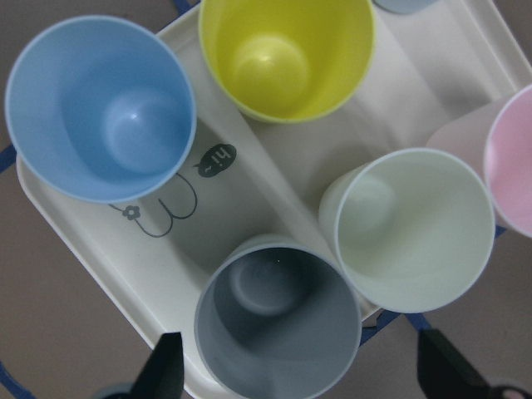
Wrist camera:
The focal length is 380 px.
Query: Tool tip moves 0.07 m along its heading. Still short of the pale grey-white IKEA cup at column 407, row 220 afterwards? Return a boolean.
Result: true
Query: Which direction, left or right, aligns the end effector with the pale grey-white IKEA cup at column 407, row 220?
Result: right
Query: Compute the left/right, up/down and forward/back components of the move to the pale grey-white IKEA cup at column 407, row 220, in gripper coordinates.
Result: 0.079 m to the right, 0.034 m up, 0.097 m forward
